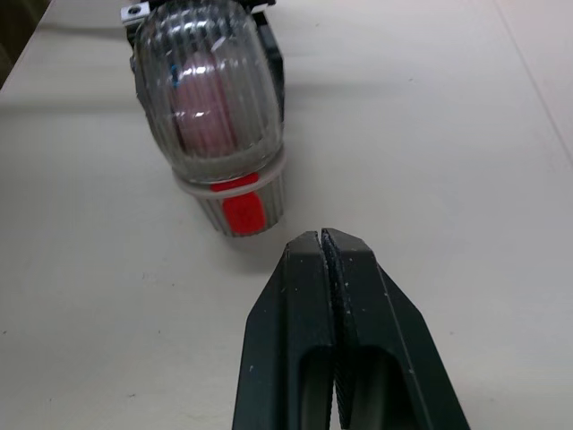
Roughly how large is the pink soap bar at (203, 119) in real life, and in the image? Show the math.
Physical size ≈ 3.3 cm
Edge pixels: (188, 58), (212, 155)
Size in pixels = √((212 - 188)² + (155 - 58)²) = 100 px
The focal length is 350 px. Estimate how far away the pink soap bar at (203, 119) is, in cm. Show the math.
Distance = focal length · physical size / size in pixels = 350 · 3.3 / 100 = 11.6 cm
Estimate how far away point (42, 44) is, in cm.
27.8
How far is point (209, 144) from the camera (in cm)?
12.4
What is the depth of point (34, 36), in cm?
28.3
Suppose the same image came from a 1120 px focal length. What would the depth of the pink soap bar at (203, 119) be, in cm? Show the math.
Distance = focal length · physical size / size in pixels = 1120 · 3.3 / 100 = 37.0 cm
